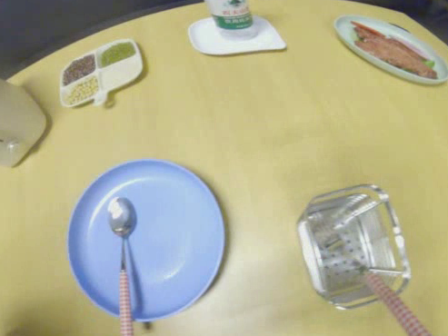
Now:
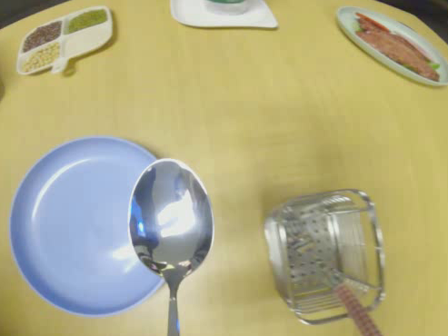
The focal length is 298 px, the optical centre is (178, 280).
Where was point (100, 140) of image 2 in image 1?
[145, 163]
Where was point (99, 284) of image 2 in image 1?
[150, 293]
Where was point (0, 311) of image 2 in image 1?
[56, 322]
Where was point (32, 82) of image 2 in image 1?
[77, 113]
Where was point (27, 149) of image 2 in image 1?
[79, 175]
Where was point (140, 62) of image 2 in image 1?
[171, 92]
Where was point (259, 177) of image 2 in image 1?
[288, 187]
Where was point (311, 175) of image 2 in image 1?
[334, 181]
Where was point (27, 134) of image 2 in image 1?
[77, 162]
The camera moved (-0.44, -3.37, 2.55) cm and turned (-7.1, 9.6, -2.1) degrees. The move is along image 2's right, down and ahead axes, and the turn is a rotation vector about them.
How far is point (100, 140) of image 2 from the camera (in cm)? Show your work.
Match in image 1: (145, 163)
Lens distortion: too large to triangulate
Depth by eye ≈ 27.3 cm
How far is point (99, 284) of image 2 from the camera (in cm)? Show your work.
Match in image 1: (150, 293)
Lens distortion: small
With the camera's turn undone = (150, 293) rotated by (7.1, -9.6, 2.1) degrees = (98, 254)
Disparity in y = 254 - 284 = -30 px
Pixels from centre = 254 - 280 = -26 px
Depth = (focal length * move down - pixels from centre * move ahead) / disparity = (298 * (-3.37) - (-26) * 2.55) / (-30) = (-1004.26 - (-66.3)) / (-30) = -937.96 / (-30) = 31.3 cm
